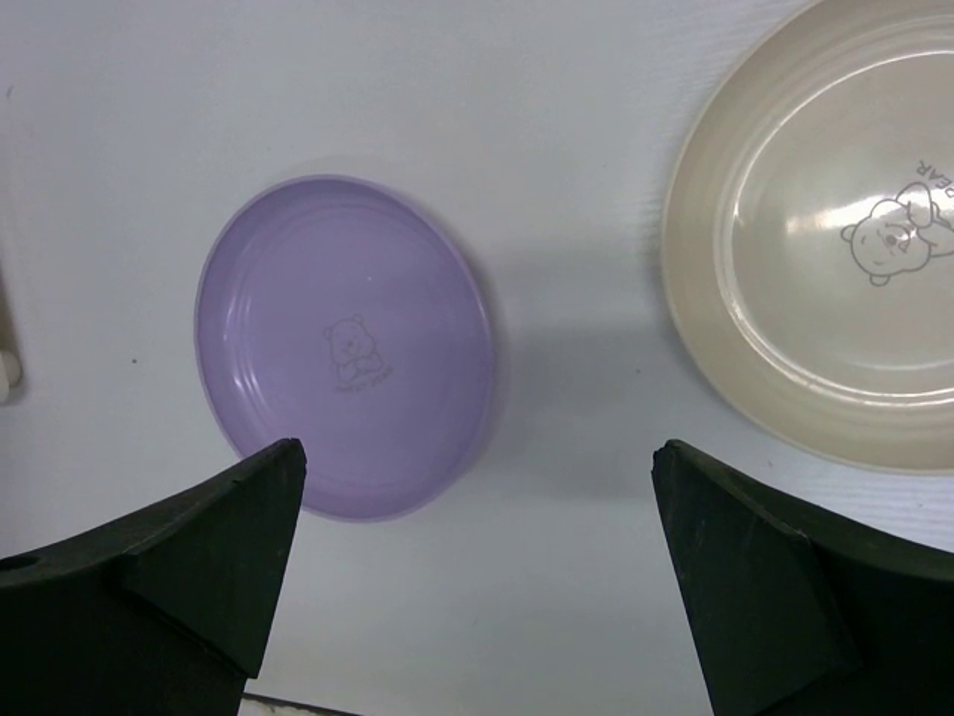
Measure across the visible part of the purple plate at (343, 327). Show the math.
True span ~ 19.6 cm
Opposite edges: (218, 241), (476, 451)
Span in pixels = sqrt((476 - 218)**2 + (451 - 241)**2) = 333 px
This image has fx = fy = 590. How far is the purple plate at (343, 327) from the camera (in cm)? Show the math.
Depth = focal length * true span / span in pixels = 590 * 19.6 / 333 = 34.7 cm
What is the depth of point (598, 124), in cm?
28.1
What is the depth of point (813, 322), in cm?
26.1
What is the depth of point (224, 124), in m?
0.357
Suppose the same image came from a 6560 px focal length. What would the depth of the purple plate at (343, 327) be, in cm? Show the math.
Depth = focal length * true span / span in pixels = 6560 * 19.6 / 333 = 386.1 cm
